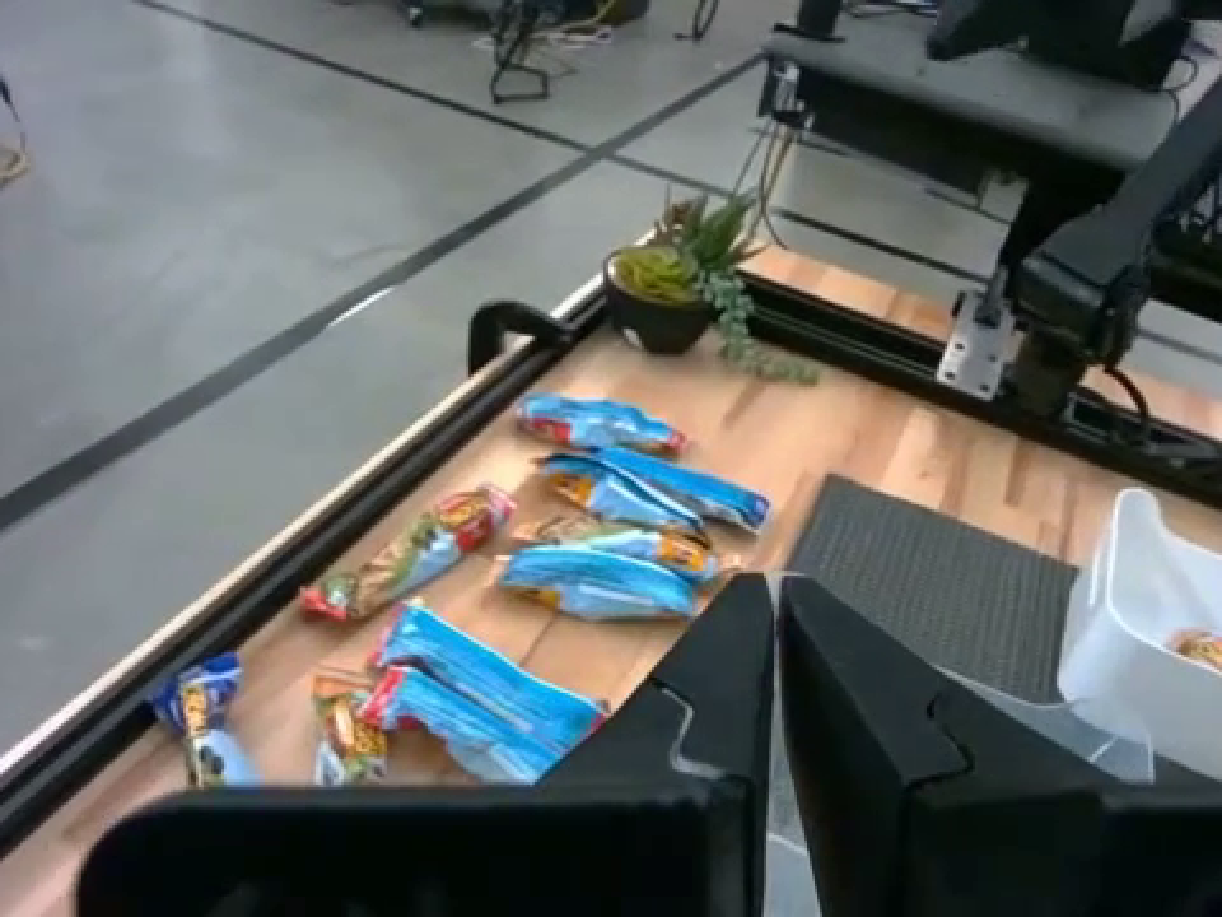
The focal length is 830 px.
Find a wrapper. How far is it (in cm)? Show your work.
Pixel: (464, 520)
Opposite edges: (321, 615), (507, 494)
Apparent size = √((507 − 321)² + (615 − 494)²) = 222 px
Physical size ≈ 12.8 cm
Depth = focal length × physical size ÷ apparent size = 830 × 12.8 ÷ 222 = 47.9 cm
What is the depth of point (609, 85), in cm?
363.3
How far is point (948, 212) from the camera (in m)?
3.178
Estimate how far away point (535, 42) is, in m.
3.907
